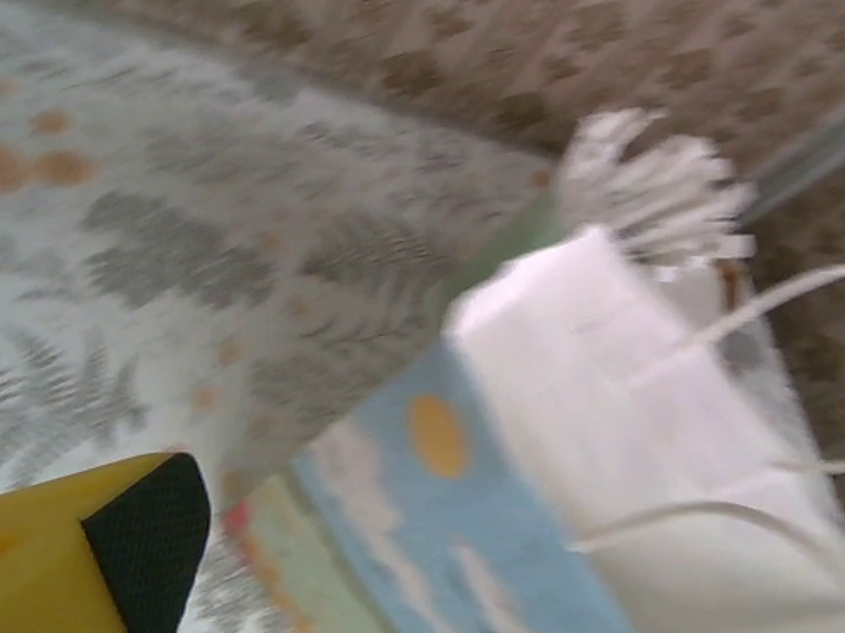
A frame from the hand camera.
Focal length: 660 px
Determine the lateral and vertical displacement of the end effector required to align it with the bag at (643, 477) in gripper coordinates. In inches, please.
2.6 in right and 7.4 in down

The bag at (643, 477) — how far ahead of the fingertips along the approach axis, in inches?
around 7.2 in

